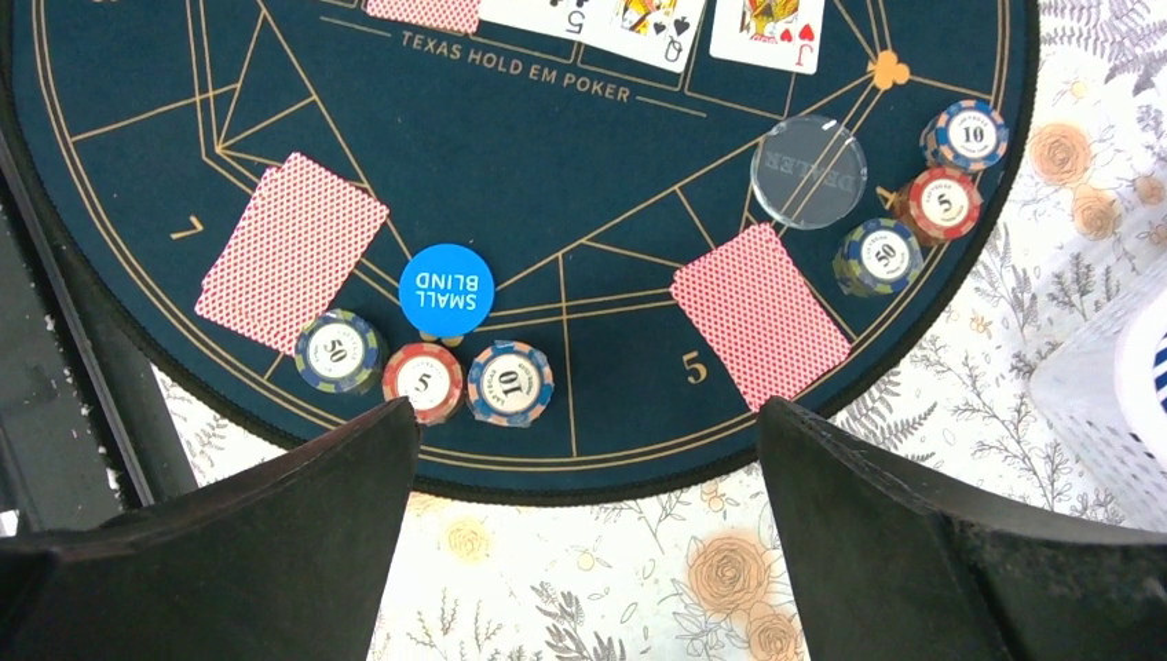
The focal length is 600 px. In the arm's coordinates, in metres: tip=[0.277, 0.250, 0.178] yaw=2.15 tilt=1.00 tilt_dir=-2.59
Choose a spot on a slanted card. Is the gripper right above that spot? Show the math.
Slanted card: pixel (767, 30)
Spot straight below the gripper: (576, 411)
Offset right in the image ≈ 0.111 m
Offset up in the image ≈ 0.218 m
Image right, in the arm's axes = (cos(yaw), sin(yaw)) = (cos(2.15), sin(2.15)) = (-0.547, 0.837)
Image up, in the arm's axes = (-sin(yaw), cos(yaw)) = (-0.837, -0.547)
Move = offset right × image right + offset up × image up = 0.111 × (-0.547, 0.837) + 0.218 × (-0.837, -0.547) = (-0.243, -0.026) m
Goal = tip + move = (0.277, 0.250) + (-0.243, -0.026) = (0.034, 0.224) m
Length of the move = √((-0.243)² + (-0.026)²) = 0.244 m
Lined up (within 0.02 m)? 0.244 ≥ 0.02, so no
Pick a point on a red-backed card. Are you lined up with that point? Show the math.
Red-backed card: pixel (767, 329)
Spot straight below the gripper: (576, 411)
Offset right in the image ≈ 0.104 m
Offset up in the image ≈ 0.043 m
Image right, in the arm's axes = (cos(yaw), sin(yaw)) = (cos(2.15), sin(2.15)) = (-0.547, 0.837)
Image up, in the arm's axes = (-sin(yaw), cos(yaw)) = (-0.837, -0.547)
Move = offset right × image right + offset up × image up = 0.104 × (-0.547, 0.837) + 0.043 × (-0.837, -0.547) = (-0.093, 0.064) m
Goal = tip + move = (0.277, 0.250) + (-0.093, 0.064) = (0.184, 0.314) m
Length of the move = √((-0.093)² + 0.064²) = 0.113 m
Lined up (within 0.02 m)? 0.113 ≥ 0.02, so no
